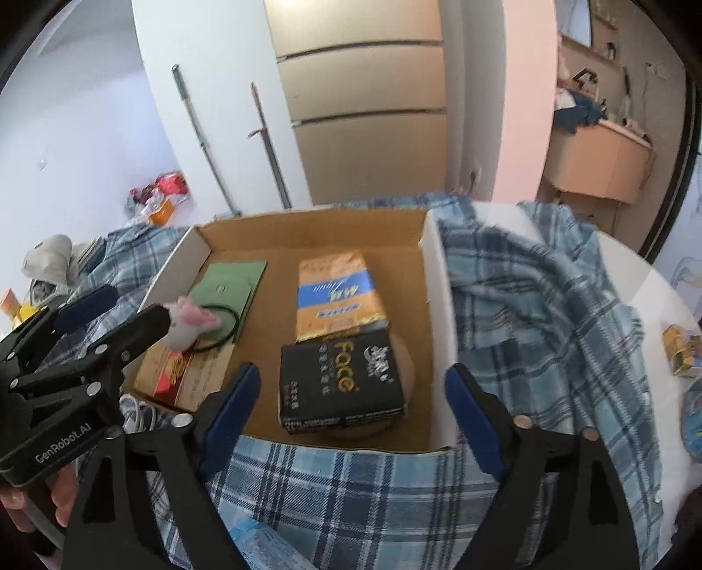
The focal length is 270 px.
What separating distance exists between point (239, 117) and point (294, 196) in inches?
23.37

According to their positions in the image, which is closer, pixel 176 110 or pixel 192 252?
pixel 192 252

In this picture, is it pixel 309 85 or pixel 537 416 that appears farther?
pixel 309 85

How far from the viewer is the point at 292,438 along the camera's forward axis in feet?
0.486

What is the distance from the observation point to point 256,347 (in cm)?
19.4

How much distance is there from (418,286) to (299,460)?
156 millimetres

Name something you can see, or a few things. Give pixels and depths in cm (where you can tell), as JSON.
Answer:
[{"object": "blue plaid cloth", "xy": [527, 298], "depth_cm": 17.6}, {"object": "yellow-blue tissue pack", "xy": [336, 294], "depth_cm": 17.7}, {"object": "blue packet", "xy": [263, 544]}, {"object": "small yellow box", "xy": [680, 351]}, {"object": "pink bow", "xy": [189, 322], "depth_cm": 16.3}, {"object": "open cardboard box", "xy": [307, 228], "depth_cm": 24.1}]

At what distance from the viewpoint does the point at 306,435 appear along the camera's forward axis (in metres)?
0.148

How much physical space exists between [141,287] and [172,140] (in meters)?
1.546

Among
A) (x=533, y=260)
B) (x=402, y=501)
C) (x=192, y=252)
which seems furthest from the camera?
(x=192, y=252)

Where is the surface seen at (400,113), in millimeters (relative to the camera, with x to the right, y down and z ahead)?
(167, -584, 726)

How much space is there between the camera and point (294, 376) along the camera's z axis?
0.134 meters

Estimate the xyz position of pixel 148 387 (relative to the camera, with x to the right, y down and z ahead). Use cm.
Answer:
(-15.1, 7.1, 15.1)

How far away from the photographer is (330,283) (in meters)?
0.189

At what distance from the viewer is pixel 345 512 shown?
0.117 metres

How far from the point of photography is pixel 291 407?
4.83 inches

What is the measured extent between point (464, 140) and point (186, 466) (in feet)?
5.167

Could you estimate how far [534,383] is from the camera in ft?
0.480
